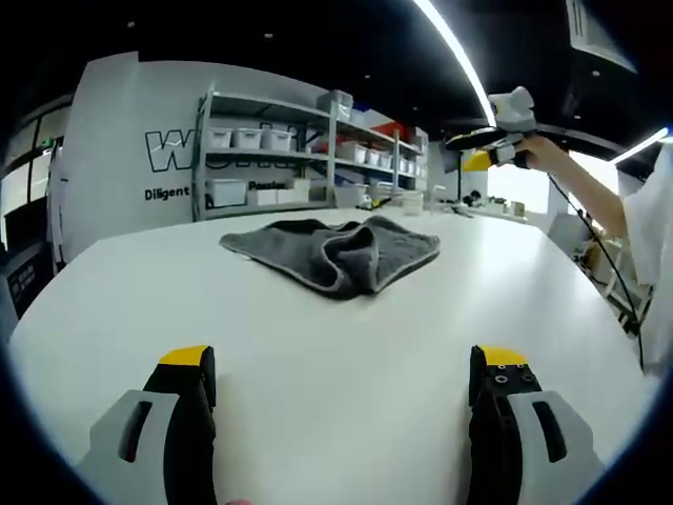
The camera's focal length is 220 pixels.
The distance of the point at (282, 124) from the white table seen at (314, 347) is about 3.1 m.
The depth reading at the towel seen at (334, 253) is 0.3 m.
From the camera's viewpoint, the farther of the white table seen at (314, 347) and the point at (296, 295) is the point at (296, 295).
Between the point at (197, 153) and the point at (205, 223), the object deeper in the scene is the point at (197, 153).
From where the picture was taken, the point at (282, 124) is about 2.6 m away.
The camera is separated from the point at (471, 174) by 5.1 m.
